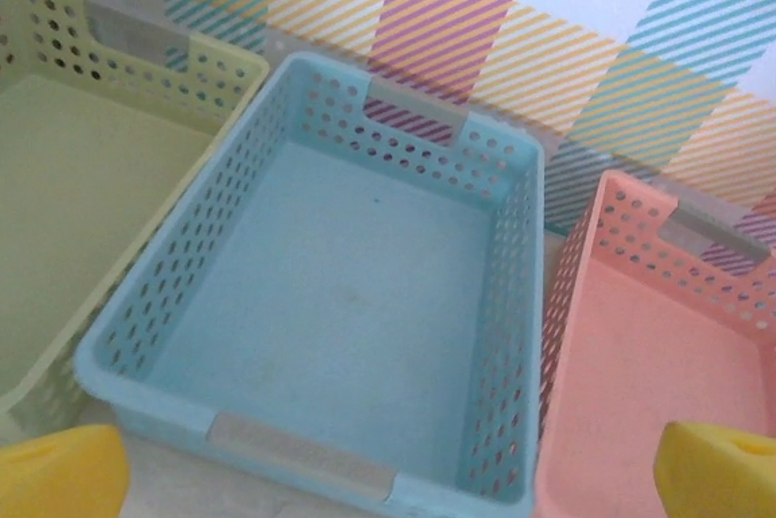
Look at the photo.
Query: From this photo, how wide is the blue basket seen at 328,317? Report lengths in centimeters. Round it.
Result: Looks like 21 cm.
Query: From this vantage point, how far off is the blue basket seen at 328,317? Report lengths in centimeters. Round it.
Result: It's roughly 36 cm from the lens.
